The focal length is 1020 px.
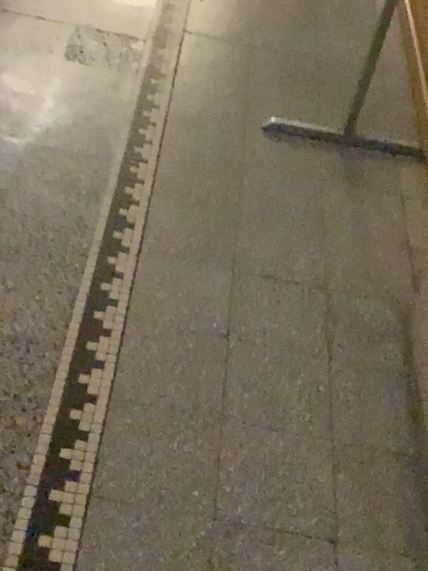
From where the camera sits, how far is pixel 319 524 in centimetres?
170

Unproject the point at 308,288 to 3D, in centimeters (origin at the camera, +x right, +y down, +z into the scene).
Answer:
(20, 0, 212)

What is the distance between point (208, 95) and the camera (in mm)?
2593

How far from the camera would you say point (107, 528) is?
1618mm

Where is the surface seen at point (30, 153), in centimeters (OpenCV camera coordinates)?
(-41, -29, 226)

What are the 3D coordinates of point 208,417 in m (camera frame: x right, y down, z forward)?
(-0.01, 0.23, 1.81)

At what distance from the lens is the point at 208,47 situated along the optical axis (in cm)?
278

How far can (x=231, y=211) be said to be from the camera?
88.9 inches

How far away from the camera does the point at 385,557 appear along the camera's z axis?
66.1 inches

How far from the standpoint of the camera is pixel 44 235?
207cm

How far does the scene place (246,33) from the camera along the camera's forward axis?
2.90 metres

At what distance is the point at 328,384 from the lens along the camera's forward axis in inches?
75.9
